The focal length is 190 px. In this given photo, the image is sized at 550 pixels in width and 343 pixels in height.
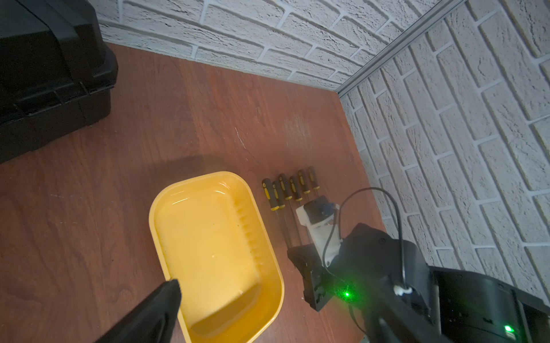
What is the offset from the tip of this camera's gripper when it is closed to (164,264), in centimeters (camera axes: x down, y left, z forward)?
(6.0, 14.0, 15.7)

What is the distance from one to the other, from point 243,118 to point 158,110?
7.19 inches

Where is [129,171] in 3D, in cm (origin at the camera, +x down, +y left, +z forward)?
(-0.6, 23.5, 31.8)

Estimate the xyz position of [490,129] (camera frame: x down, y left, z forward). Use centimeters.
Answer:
(-11.4, -57.9, 50.6)

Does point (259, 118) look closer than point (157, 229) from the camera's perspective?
No

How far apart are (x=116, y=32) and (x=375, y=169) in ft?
2.740

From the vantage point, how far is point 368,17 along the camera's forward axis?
1.707ft

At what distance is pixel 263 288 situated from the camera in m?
0.360

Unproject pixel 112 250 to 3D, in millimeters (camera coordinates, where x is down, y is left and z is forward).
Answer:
(102, 232, 280)

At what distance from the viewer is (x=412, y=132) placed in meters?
0.642

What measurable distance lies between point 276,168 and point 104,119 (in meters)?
0.345

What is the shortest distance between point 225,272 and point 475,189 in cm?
69.6

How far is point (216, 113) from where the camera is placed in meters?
0.442

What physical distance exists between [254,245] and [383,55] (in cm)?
72.6

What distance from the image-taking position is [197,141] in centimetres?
39.5

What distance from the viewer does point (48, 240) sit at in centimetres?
25.1

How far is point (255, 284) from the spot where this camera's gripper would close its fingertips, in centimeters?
31.0

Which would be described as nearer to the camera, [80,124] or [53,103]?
[53,103]

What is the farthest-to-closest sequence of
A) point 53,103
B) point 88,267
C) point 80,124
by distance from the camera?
point 80,124 > point 88,267 > point 53,103

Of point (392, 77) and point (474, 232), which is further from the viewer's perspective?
point (392, 77)

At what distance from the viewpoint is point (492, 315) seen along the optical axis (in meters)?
0.164

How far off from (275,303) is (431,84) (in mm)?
721

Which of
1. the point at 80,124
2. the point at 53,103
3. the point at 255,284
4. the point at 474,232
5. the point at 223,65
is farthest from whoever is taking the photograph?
the point at 474,232

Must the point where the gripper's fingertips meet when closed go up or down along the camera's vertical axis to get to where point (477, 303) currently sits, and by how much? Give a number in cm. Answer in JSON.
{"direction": "down", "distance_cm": 5.8}

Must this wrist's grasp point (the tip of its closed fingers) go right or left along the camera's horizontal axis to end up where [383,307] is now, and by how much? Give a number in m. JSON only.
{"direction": "right", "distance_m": 0.045}

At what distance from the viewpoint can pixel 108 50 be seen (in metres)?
0.244

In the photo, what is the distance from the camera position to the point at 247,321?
1.034ft
